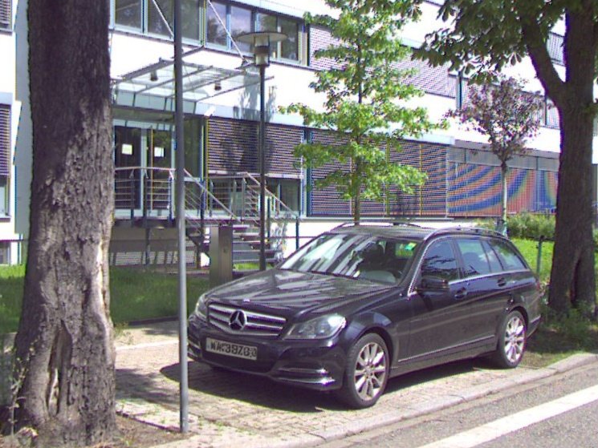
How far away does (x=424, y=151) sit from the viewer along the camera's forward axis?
29.1 metres

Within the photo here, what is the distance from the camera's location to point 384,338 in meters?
7.02

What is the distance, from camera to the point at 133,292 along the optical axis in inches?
511

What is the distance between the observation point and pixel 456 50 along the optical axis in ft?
37.1

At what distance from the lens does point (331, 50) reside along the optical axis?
20654 mm

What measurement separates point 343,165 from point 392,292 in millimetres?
18293

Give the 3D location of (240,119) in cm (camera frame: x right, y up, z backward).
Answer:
(-164, 279, -2213)

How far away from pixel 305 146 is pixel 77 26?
16223 mm

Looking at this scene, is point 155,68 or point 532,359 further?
point 155,68

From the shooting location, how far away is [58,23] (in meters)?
4.87

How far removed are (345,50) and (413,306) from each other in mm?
14236

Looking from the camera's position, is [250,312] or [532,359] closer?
[250,312]

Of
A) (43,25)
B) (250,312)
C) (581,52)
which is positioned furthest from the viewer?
(581,52)

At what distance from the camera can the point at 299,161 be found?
2168 cm

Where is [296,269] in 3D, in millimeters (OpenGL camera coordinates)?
(-42, -424, -7819)

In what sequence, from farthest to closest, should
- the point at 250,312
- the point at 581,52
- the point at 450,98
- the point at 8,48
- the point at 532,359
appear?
the point at 450,98 → the point at 8,48 → the point at 581,52 → the point at 532,359 → the point at 250,312

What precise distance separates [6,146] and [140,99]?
11.1 ft

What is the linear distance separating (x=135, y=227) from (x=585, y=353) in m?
11.5

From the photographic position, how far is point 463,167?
34415 millimetres

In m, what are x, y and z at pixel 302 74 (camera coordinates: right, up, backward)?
(0.04, 4.16, -23.46)

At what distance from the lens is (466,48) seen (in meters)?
11.4

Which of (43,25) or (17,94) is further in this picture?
(17,94)

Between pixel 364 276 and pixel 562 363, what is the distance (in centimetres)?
284
